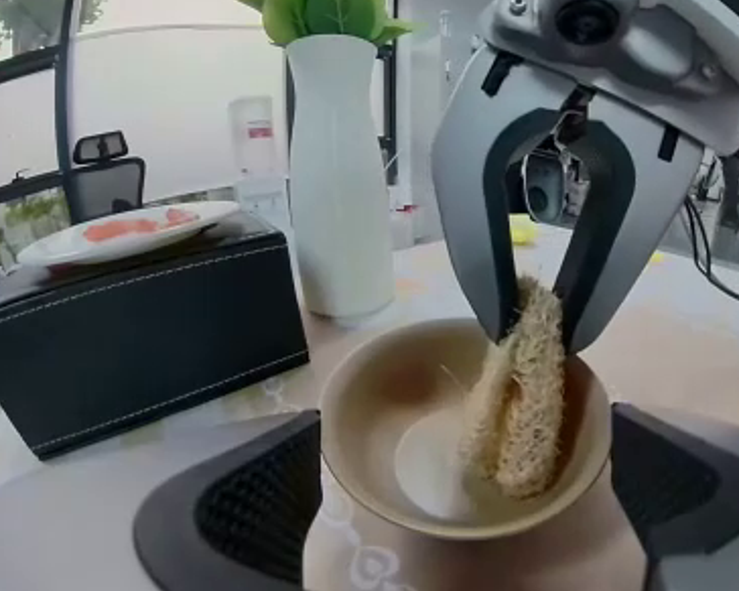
Query: depth of the rough beige loofah scrubber
I need it in mm. Answer in JSON.
Result: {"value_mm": 110}
Query: Any idea how far the spot at (x=273, y=147) is from the spot at (x=238, y=143)? I need it in mm. Answer in JSON.
Result: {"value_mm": 219}
Query: Please tell me the depth of the bowl at pixel (x=407, y=464) as seen from the camera. I need it in mm. Answer in JSON.
Result: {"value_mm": 140}
